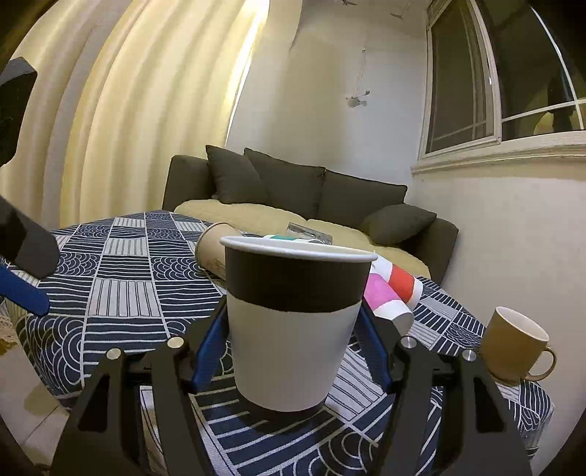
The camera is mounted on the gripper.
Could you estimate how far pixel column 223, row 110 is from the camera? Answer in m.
About 1.470 meters
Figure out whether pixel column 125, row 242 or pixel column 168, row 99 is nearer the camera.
Pixel column 125, row 242
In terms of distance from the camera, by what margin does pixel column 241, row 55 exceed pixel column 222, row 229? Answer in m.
About 1.036 meters
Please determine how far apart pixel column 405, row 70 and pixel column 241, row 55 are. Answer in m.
About 1.306 meters
